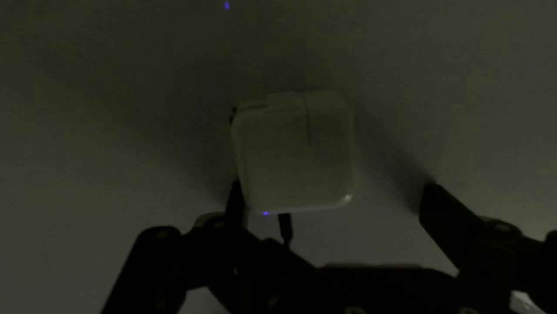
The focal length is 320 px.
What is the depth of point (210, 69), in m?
0.13
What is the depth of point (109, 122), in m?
0.14
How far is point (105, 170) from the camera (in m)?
0.15
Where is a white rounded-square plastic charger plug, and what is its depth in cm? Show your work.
Position in the image: (296, 154)
Edge pixels: (235, 158), (354, 146)
Size in pixels = √((354 − 235)² + (158 − 146)²) = 120 px
Physical size ≈ 4.4 cm
Depth = focal length × physical size / size in pixels = 320 × 4.4 / 120 = 11.7 cm
